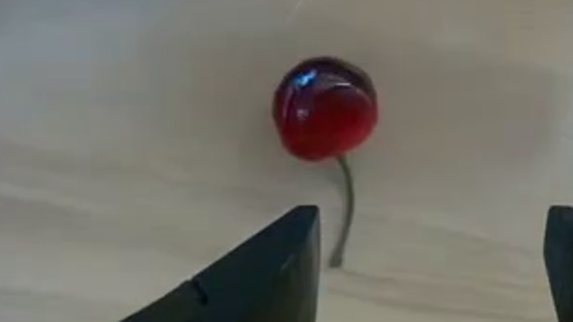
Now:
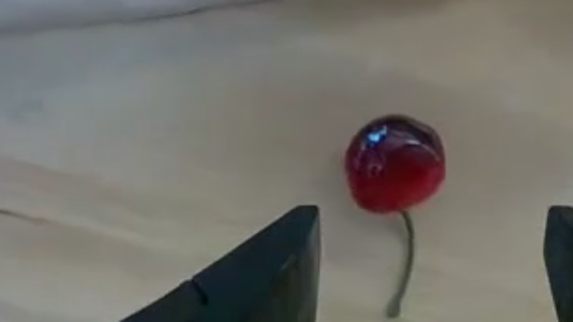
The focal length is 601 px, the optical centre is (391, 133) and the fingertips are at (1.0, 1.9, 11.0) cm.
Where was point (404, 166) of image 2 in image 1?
[336, 110]
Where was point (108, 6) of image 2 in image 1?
out of view
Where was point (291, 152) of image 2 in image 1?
[217, 103]
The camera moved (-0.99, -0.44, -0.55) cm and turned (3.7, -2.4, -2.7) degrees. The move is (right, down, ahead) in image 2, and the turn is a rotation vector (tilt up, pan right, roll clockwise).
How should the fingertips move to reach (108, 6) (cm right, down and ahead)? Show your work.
In image 1: out of view, so can't triangulate
Depth ≈ 12.8 cm
Right of the camera = (x - centre x) × depth / focal length = (108 - 391) × 12.8 / 601 = -6.0 cm
Down from the camera = (y - centre y) × depth / focal length = (6 - 133) × 12.8 / 601 = -2.7 cm
From the fingertips = (right, down, depth) - fingertips = (-6.0, -2.7, 12.8) - (1.0, 1.9, 11.0) = (-7.0, -4.6, 1.8) cm
Would the fingertips close on that exact spot? no
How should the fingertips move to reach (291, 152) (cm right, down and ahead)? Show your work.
In image 1: (217, 103)
Lens distortion: small
With the camera's turn undone = (217, 103) rotated by (-3.7, 2.4, 2.7) degrees = (245, 134)
Parallax in x = 245 - 291 = -46 px
Pixels from centre = 245 - 391 = -146 px
Depth = (focal length × move right - pixels from centre × move ahead) / parallax = (601 × (-0.99) - (-146) × (-0.55)) / (-46) = (-594.99 - 80.3) / (-46) = -675.29 / (-46) = 14.7 cm
Right of the camera = (x - centre x) × depth / focal length = (291 - 391) × 14.7 / 601 = -2.4 cm
Down from the camera = (y - centre y) × depth / focal length = (152 - 133) × 14.7 / 601 = 0.5 cm
From the fingertips = (right, down, depth) - fingertips = (-2.4, 0.5, 14.7) - (1.0, 1.9, 11.0) = (-3.4, -1.4, 3.7) cm
Would the fingertips close on that exact spot? no
